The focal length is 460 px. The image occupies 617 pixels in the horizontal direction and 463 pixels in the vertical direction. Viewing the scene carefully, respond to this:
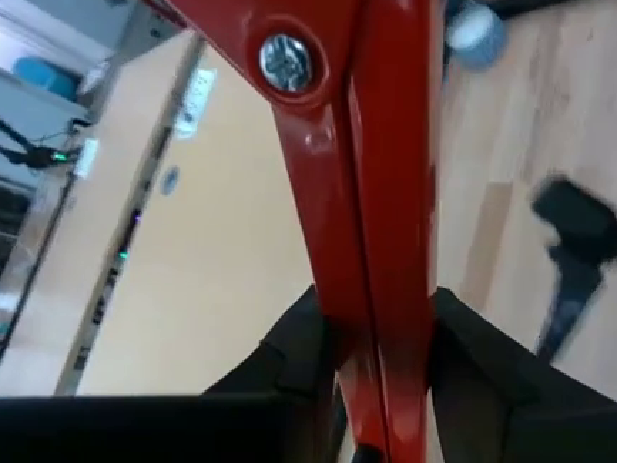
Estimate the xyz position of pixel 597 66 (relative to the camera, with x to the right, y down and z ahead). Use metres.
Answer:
(0.284, -0.163, 0.433)

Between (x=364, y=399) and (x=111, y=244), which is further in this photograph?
(x=111, y=244)

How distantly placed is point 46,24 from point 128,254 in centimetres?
408.3

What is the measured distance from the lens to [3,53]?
422.8 centimetres

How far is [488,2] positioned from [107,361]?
104.7 centimetres

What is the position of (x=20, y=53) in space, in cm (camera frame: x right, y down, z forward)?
(-257.6, -159.9, 428.1)

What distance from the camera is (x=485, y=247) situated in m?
0.463

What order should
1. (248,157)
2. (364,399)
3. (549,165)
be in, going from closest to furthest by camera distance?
(364,399), (549,165), (248,157)

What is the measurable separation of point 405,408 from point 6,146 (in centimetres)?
324.3

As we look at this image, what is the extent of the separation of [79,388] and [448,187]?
105.6 centimetres

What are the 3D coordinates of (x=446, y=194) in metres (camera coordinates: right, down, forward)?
(0.159, -0.043, 0.521)

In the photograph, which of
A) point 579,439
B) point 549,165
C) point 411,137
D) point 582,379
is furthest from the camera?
point 549,165

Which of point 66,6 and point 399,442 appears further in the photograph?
point 66,6

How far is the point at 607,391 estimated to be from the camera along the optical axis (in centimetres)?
34.2

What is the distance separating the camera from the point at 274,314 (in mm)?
677

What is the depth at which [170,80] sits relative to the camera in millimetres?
1639

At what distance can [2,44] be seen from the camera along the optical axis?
4210mm

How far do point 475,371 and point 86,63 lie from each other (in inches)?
205.98

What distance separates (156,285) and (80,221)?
1.081 meters

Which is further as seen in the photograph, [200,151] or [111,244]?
[111,244]

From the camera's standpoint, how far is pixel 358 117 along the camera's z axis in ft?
0.212

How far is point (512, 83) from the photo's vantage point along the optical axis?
0.503m

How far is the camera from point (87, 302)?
59.74 inches
